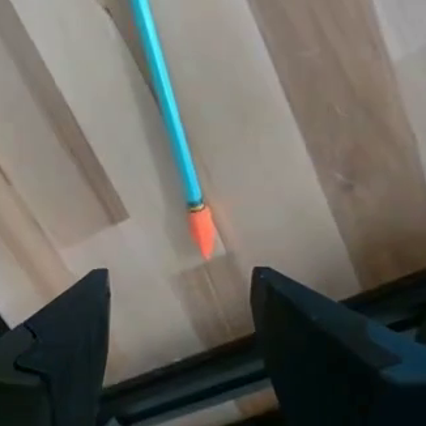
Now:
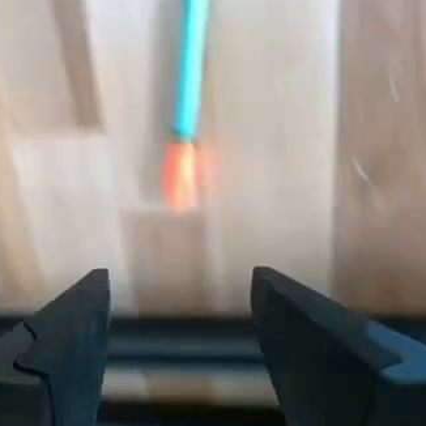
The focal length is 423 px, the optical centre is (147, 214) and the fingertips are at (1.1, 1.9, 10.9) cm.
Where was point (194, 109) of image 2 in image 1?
[196, 179]
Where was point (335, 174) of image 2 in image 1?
[322, 187]
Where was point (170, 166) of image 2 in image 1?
[195, 228]
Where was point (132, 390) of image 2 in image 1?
[228, 415]
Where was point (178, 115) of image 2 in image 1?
[187, 189]
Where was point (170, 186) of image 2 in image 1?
[200, 242]
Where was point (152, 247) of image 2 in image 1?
[200, 291]
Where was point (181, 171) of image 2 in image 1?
[204, 228]
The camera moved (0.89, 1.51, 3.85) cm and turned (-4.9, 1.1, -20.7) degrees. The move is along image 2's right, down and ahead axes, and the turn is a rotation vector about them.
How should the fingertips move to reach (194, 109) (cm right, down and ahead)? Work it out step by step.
In image 1: (196, 179)
Lens distortion: small
Corrected for the turn = (196, 179) rotated by (4.9, -1.1, 20.7) degrees = (204, 162)
Shift in y = 162 − 109 = 53 px
Pixels from centre = 162 − 214 = -52 px
Depth = (focal length × move down − pixels from centre × move ahead) / shift = (423 × 1.51 − (-52) × 3.85) / 53 = (638.73 − (-200.2)) / 53 = 838.93 / 53 = 15.8 cm
Right of the camera = (x − centre x) × depth / focal length = (194 − 147) × 15.8 / 423 = 1.8 cm
Down from the camera = (y − centre y) × depth / focal length = (109 − 214) × 15.8 / 423 = -3.9 cm
Offset = (right, down, depth) − fingertips = (1.8, -3.9, 15.8) − (1.1, 1.9, 10.9) = (0.7, -5.8, 4.9) cm
Would the fingertips close on that exact spot? no
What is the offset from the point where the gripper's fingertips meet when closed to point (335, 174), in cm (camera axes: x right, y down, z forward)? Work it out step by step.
In image 1: (322, 187)
Lens distortion: small
Corrected for the turn = (322, 187) rotated by (4.9, -1.1, 20.7) degrees = (318, 214)
Shift in y = 214 − 174 = 40 px
Pixels from centre = 214 − 214 = 0 px
Depth = (focal length × move down − pixels from centre × move ahead) / shift = (423 × 1.51 − 0 × 3.85) / 40 = (638.73 − 0) / 40 = 638.73 / 40 = 16.0 cm
Right of the camera = (x − centre x) × depth / focal length = (335 − 147) × 16.0 / 423 = 7.1 cm
Down from the camera = (y − centre y) × depth / focal length = (174 − 214) × 16.0 / 423 = -1.5 cm
Offset = (right, down, depth) − fingertips = (7.1, -1.5, 16.0) − (1.1, 1.9, 10.9) = (6.0, -3.4, 5.1) cm
Would the fingertips close on that exact spot? no
